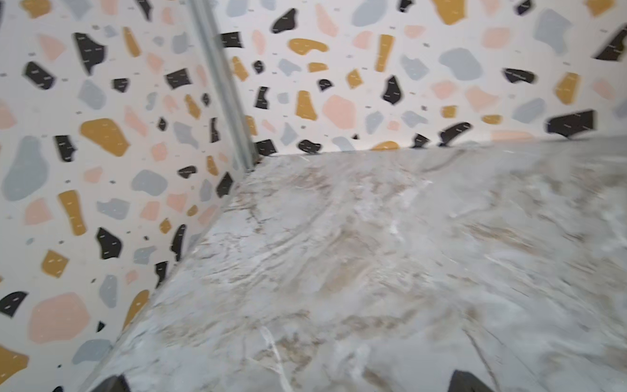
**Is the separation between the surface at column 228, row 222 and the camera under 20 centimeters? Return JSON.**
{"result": false}

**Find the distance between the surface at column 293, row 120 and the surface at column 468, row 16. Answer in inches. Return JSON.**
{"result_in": 11.9}

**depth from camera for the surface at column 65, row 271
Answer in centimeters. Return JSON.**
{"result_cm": 33.5}

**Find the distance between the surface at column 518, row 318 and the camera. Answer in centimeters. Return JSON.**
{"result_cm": 26.8}

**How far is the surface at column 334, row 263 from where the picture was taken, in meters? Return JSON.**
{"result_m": 0.357}

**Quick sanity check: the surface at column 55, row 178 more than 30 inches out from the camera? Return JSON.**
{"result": false}

